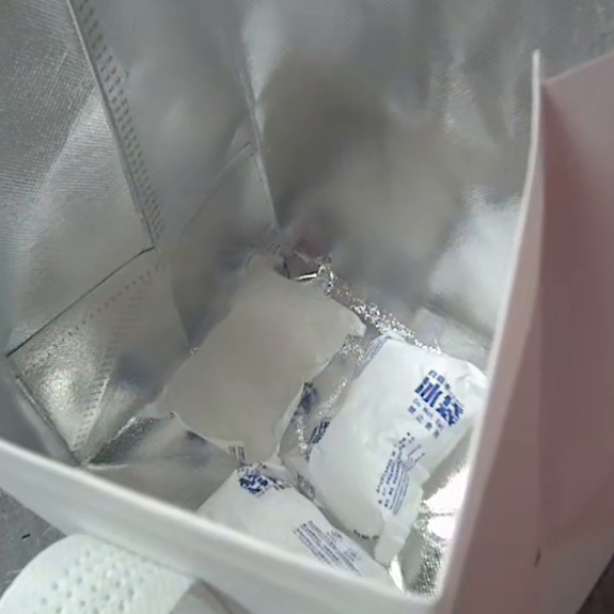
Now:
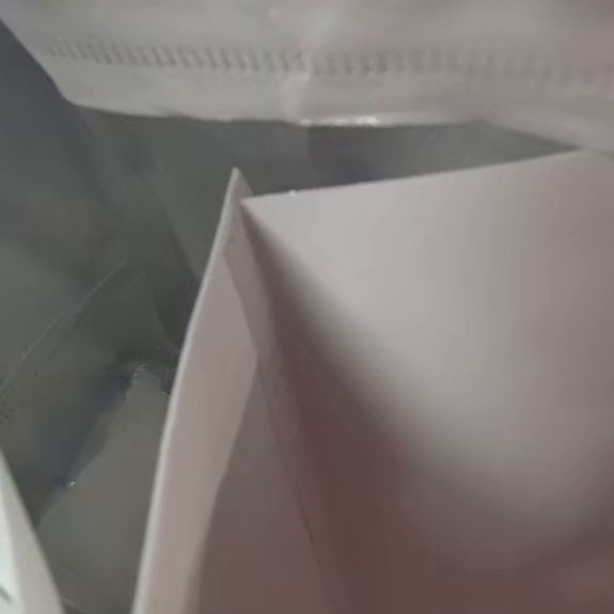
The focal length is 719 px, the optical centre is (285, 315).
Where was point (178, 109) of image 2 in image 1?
moved
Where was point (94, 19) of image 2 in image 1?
moved
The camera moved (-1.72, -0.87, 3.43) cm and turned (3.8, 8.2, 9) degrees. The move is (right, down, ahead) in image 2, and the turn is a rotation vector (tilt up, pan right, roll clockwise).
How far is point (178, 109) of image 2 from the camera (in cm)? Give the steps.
In image 1: it moved, so can't triangulate
Depth ≈ 11.4 cm
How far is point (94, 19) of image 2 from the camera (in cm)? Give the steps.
In image 1: it moved, so can't triangulate
Depth ≈ 10.5 cm
